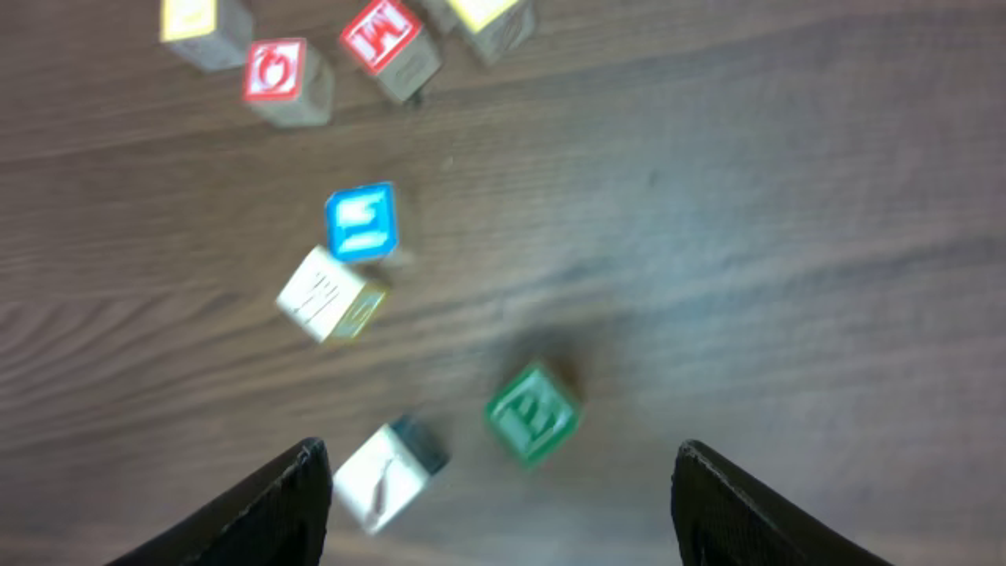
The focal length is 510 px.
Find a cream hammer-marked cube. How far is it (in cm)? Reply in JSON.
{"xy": [330, 299], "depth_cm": 22.1}
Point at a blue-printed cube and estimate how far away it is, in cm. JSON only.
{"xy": [371, 236], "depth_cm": 22.0}
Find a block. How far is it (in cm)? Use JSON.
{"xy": [208, 25], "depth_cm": 25.0}
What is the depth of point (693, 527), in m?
0.085
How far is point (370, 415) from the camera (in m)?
0.244
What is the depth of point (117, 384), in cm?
27.4
